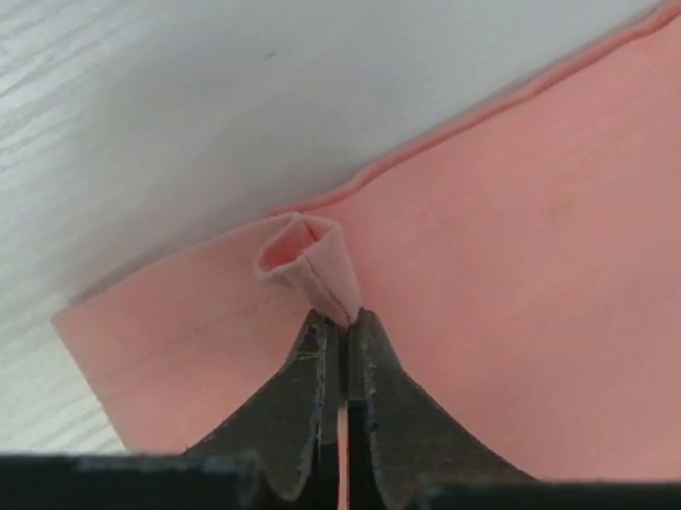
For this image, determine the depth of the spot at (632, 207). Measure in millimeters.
Approximately 241 millimeters.
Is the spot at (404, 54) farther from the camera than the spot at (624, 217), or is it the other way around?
I think the spot at (624, 217).
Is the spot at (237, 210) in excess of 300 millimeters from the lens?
no
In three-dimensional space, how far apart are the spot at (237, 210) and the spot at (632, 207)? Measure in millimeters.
Just about 136 millimeters.
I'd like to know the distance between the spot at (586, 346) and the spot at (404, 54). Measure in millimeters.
About 120 millimeters, straight-line.
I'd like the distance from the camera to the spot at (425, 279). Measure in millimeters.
Its depth is about 223 millimeters.
